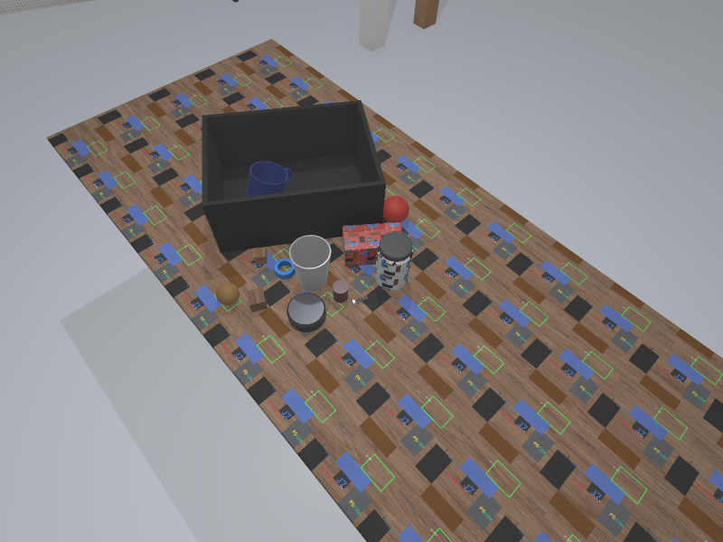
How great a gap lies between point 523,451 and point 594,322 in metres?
0.35

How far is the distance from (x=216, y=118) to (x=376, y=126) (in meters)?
0.48

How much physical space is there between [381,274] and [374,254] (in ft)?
0.22

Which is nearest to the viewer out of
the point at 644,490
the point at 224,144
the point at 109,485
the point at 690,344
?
the point at 644,490

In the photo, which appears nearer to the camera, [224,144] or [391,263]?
[391,263]

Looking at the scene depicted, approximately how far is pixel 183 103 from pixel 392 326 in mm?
983

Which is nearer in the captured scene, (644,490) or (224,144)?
(644,490)

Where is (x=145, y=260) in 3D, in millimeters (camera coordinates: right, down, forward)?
(-518, -25, 1073)

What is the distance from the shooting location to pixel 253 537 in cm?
144.0

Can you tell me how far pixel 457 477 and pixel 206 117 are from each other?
3.223 feet

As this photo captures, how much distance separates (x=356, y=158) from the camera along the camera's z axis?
127.8 centimetres

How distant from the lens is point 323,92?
1.44 m

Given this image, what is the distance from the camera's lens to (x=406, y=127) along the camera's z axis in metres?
2.55

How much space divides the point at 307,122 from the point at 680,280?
185.4 centimetres

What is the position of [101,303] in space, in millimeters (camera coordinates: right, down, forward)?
(-1094, 135, 1887)

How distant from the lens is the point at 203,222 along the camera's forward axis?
1140 millimetres

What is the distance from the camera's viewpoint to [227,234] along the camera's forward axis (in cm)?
103.9

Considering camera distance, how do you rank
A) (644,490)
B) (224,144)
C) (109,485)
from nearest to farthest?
(644,490) → (224,144) → (109,485)

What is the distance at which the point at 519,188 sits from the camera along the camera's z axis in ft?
7.60

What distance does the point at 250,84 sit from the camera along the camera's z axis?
4.780ft

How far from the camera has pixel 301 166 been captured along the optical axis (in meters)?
1.25

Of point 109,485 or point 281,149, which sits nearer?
point 281,149

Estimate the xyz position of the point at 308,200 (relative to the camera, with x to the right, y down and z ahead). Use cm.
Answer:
(-11.7, -15.7, 99.4)
